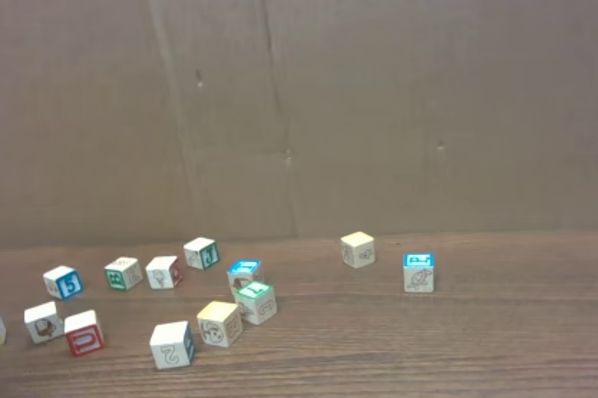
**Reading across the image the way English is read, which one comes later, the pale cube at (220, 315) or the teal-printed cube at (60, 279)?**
the pale cube

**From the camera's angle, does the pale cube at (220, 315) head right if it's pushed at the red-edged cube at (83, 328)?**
no

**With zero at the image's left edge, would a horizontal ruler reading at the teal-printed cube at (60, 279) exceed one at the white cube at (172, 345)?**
no

